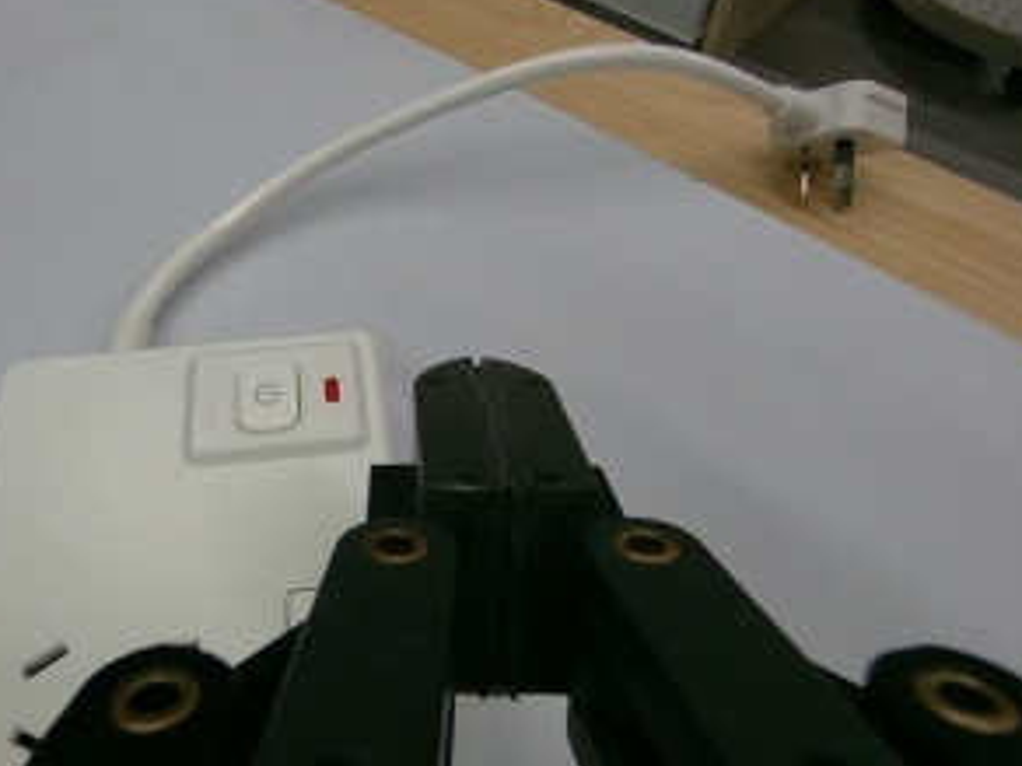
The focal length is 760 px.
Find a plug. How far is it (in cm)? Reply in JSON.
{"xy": [841, 120], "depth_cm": 24.7}
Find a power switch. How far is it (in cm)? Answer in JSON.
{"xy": [271, 379], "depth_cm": 16.6}
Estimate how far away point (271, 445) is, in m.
0.157
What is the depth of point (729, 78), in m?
0.231
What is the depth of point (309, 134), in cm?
25.9
